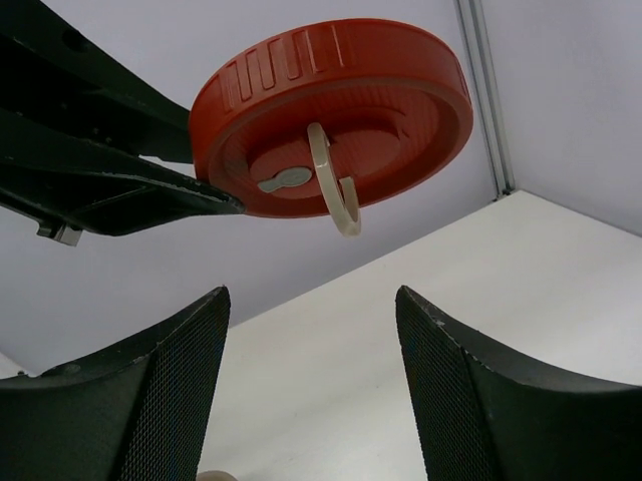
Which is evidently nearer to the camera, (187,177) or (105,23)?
(187,177)

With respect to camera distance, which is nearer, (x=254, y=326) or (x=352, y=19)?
(x=352, y=19)

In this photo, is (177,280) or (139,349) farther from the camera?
(177,280)

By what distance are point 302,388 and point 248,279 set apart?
0.298m

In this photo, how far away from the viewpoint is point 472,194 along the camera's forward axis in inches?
31.54

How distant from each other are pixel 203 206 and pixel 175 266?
599 millimetres

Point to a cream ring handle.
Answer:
[337,192]

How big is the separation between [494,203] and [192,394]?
28.60 inches

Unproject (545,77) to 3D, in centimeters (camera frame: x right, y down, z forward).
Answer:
(33.3, -24.7, 57.7)

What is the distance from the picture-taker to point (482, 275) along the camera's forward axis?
57.2 centimetres

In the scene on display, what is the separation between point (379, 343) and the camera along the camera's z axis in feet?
1.760

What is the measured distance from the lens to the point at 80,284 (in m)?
0.698

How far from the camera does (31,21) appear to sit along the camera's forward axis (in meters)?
0.141

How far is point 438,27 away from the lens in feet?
2.176

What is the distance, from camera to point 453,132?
0.162 metres

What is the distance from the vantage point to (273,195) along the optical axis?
19.5cm

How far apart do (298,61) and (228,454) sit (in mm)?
484

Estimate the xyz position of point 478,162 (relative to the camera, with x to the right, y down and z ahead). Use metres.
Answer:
(0.314, -0.161, 0.777)
